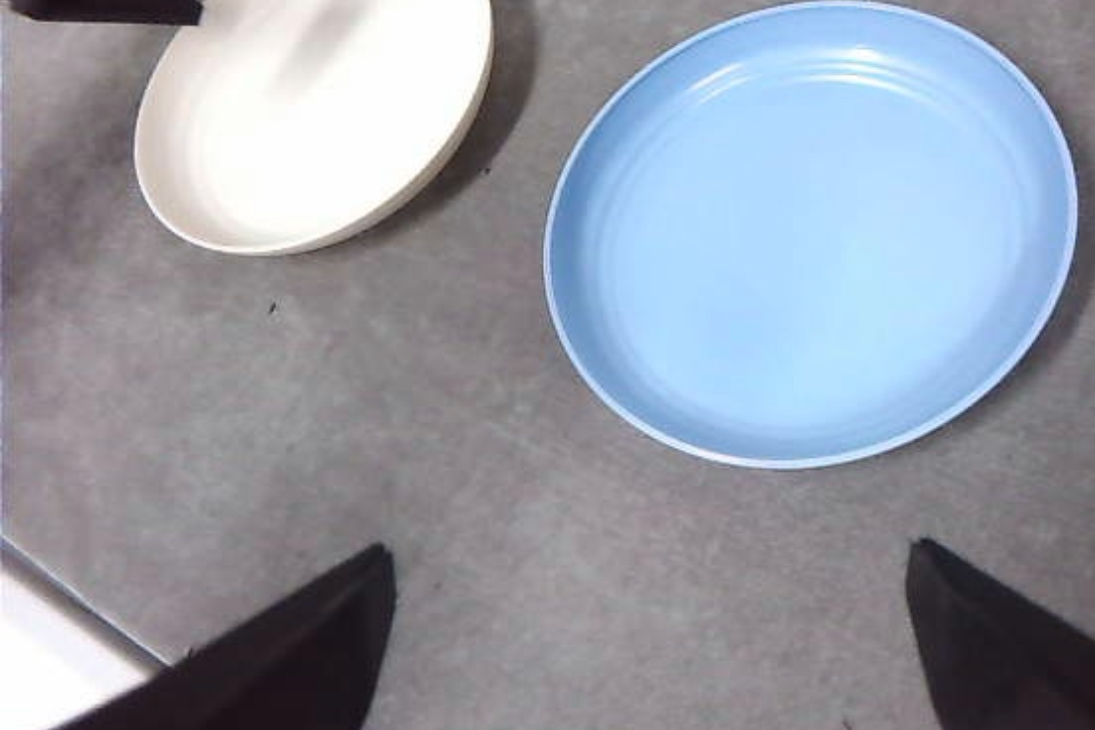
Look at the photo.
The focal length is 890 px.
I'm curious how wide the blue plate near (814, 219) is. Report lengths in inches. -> 7.8 in
